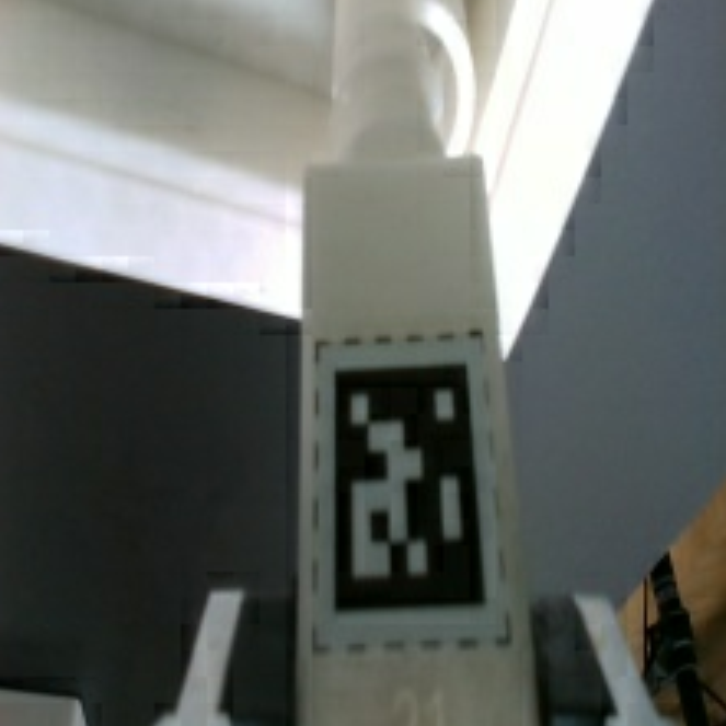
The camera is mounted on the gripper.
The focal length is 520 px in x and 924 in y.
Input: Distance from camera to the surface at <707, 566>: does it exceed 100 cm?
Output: yes
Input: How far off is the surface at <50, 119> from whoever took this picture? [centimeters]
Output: about 12 cm
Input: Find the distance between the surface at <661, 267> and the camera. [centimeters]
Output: about 18 cm
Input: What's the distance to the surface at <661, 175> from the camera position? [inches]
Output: about 6 in
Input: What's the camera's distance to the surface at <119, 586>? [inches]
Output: about 11 in
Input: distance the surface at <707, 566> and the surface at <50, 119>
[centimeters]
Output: about 251 cm
